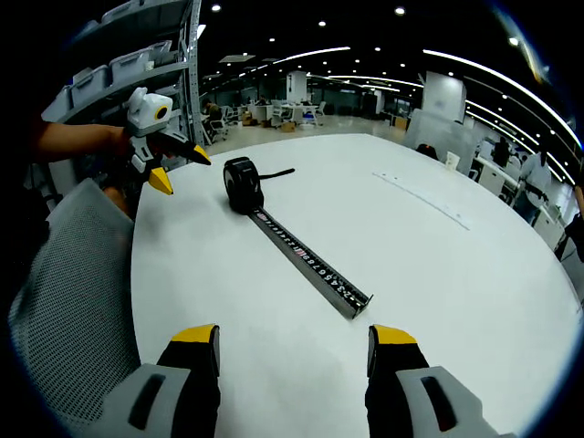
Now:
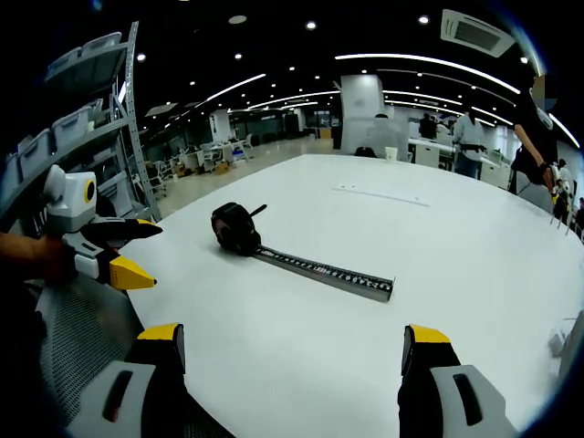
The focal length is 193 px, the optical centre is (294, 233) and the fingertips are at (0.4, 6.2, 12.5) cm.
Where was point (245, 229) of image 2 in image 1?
[247, 186]
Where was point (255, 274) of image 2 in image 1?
[241, 233]
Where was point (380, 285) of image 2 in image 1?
[351, 296]
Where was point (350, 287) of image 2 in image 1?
[320, 285]
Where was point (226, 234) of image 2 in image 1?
[230, 187]
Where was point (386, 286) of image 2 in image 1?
[357, 301]
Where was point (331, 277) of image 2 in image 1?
[306, 264]
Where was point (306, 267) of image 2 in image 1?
[288, 244]
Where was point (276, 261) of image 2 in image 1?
[267, 228]
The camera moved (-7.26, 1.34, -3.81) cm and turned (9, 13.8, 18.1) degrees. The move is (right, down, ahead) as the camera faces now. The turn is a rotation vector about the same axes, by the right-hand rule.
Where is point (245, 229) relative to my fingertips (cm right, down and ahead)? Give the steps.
In image 1: (247, 186)
Lens distortion: small
Corrected for the turn = (247, 186) rotated by (-9, -13.8, -18.1) degrees = (187, 240)
Disparity in x = 187 - 245 = -58 px
Pixels from centre = 187 - 294 = -107 px
Depth = (focal length × move right - pixels from centre × move ahead) / disparity = (193 × (-7.26) - (-107) × (-3.81)) / (-58) = (-1401.18 - 407.67) / (-58) = -1808.85 / (-58) = 31.2 cm
Right of the camera ≈ -8.2 cm
Down from the camera ≈ -0.6 cm
Offset = (right, down, depth) - fingertips = (-8.2, -0.6, 31.2) - (0.4, 6.2, 12.5) = (-8.6, -6.8, 18.7) cm
Between the fingers? no
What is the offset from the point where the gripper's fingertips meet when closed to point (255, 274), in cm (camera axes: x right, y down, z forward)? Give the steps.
In image 1: (241, 233)
Lens distortion: small
Corrected for the turn = (241, 233) rotated by (-9, -13.8, -18.1) degrees = (194, 291)
Disparity in x = 194 - 255 = -61 px
Pixels from centre = 194 - 294 = -100 px
Depth = (focal length × move right - pixels from centre × move ahead) / disparity = (193 × (-7.26) - (-100) × (-3.81)) / (-61) = (-1401.18 - 381) / (-61) = -1782.18 / (-61) = 29.2 cm
Right of the camera ≈ -6.2 cm
Down from the camera ≈ 6.4 cm
Offset = (right, down, depth) - fingertips = (-6.2, 6.4, 29.2) - (0.4, 6.2, 12.5) = (-6.6, 0.2, 16.7) cm
Between the fingers? no
